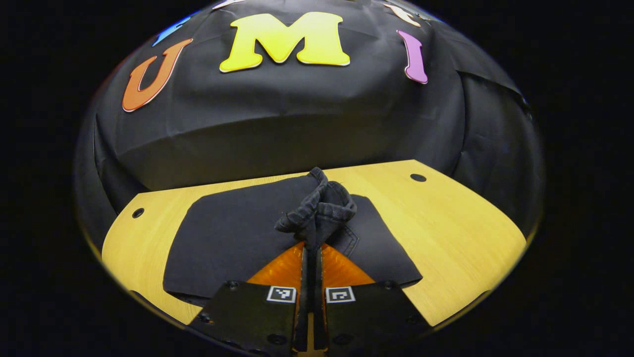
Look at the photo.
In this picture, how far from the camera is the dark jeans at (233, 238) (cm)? 17.4
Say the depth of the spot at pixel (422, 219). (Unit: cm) 26.2
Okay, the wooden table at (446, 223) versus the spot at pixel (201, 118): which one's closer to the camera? wooden table at (446, 223)
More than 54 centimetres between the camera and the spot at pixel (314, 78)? no
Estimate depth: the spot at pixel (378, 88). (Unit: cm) 36.7
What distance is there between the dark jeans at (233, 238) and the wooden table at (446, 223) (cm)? 38.9
